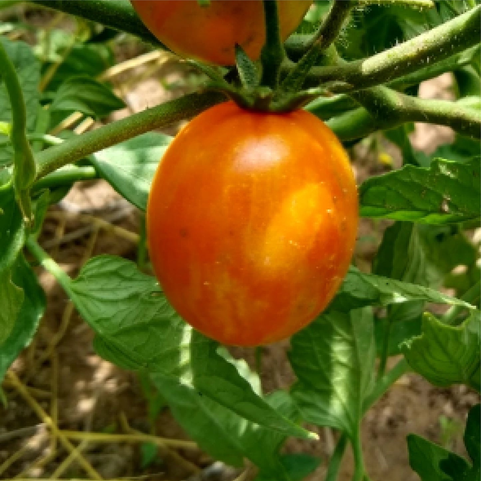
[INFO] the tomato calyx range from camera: 284 mm
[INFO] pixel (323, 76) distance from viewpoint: 303 mm
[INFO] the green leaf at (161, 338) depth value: 347 mm
